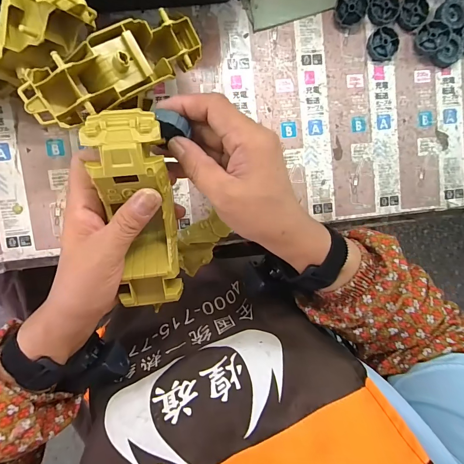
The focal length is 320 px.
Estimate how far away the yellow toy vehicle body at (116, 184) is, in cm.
26.4
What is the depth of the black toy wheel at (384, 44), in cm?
41.0
